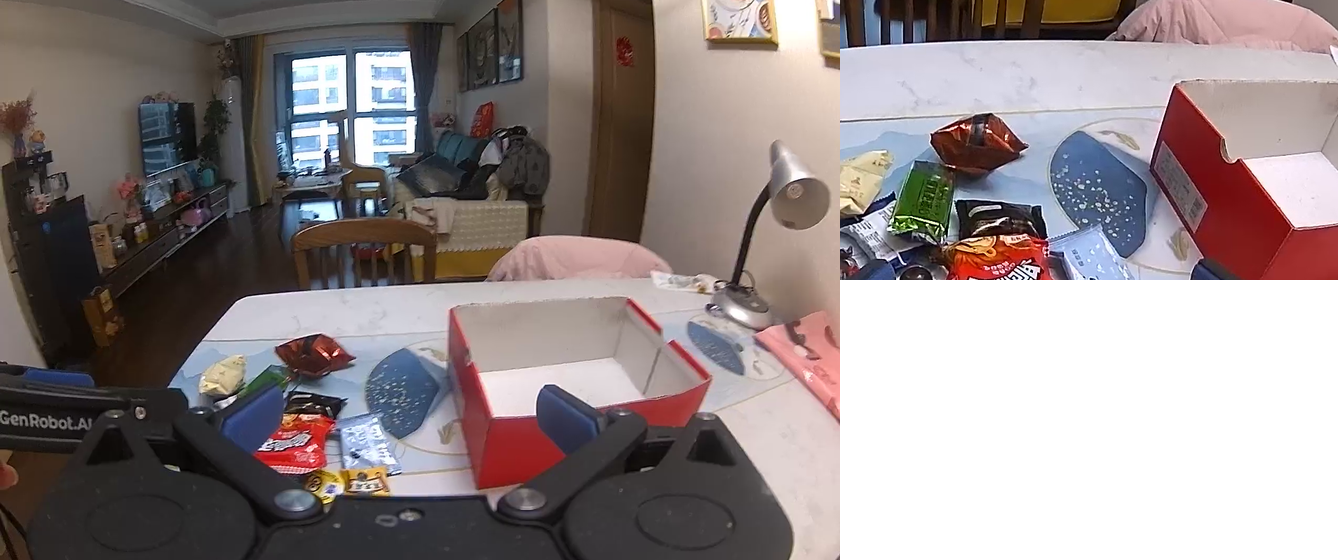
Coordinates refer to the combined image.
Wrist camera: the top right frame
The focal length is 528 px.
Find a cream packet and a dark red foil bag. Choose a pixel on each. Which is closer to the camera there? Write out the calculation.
Cream packet: at (850, 183), depth ≈ 41.9 cm
Dark red foil bag: at (977, 141), depth ≈ 48.3 cm
Depths: 41.9 < 48.3
Closer: cream packet
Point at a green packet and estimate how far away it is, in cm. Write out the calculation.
Position in the image: (922, 200)
Opposite edges: (897, 194), (952, 209)
Apparent span = √((952 - 897)² + (209 - 194)²) = 57 px
Physical span ≈ 4.9 cm
Depth = focal length · physical span / apparent span = 528 · 4.9 / 57 = 45.4 cm
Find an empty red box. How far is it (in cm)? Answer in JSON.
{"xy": [1294, 179], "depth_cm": 58.8}
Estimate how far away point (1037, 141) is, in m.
0.586
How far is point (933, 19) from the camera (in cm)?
225.0
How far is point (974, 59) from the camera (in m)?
0.719
